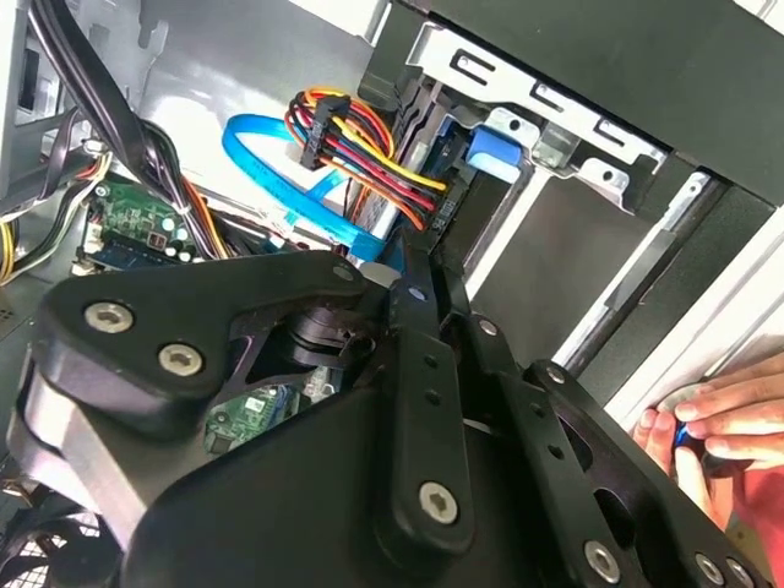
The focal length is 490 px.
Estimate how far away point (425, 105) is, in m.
0.200
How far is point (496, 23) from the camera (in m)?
0.122
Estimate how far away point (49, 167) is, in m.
0.224
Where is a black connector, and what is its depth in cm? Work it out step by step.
Location: (331, 107)
Endpoints: (304, 166), (338, 96)
Size in pixels = √((338 − 304)² + (166 − 96)²) = 78 px
Actual size ≈ 2.5 cm
Depth = focal length × actual size ÷ size in pixels = 490 × 2.5 ÷ 78 = 15.7 cm
